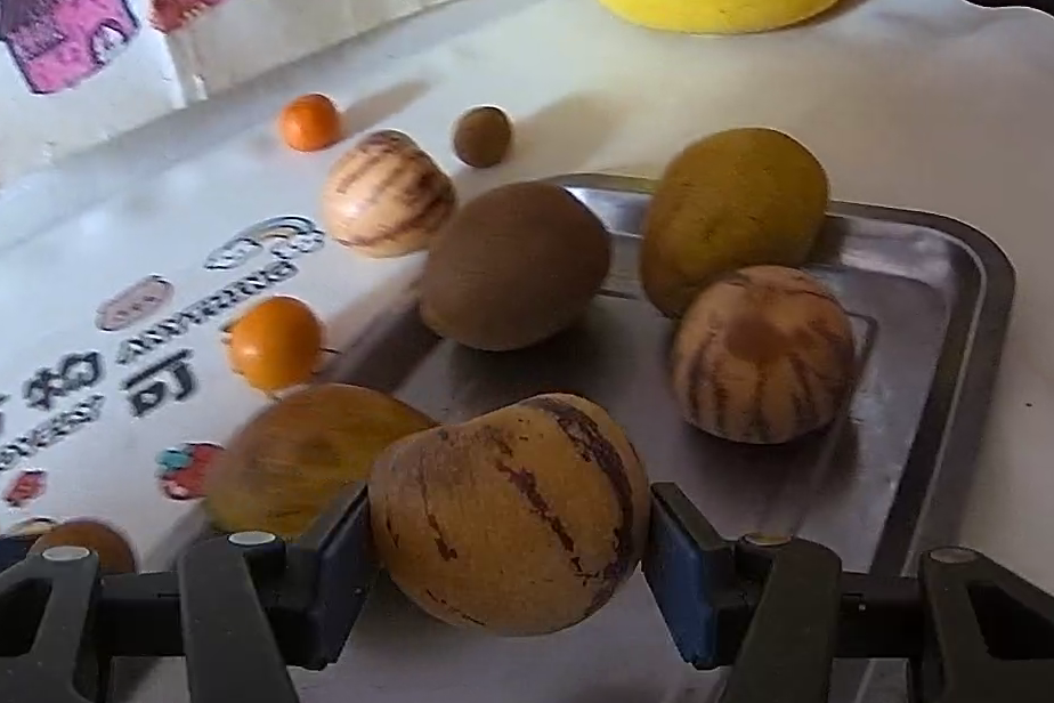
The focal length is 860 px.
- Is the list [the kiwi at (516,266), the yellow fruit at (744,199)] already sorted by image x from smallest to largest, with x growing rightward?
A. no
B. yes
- B.
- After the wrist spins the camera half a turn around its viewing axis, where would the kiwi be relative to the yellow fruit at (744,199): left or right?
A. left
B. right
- B.
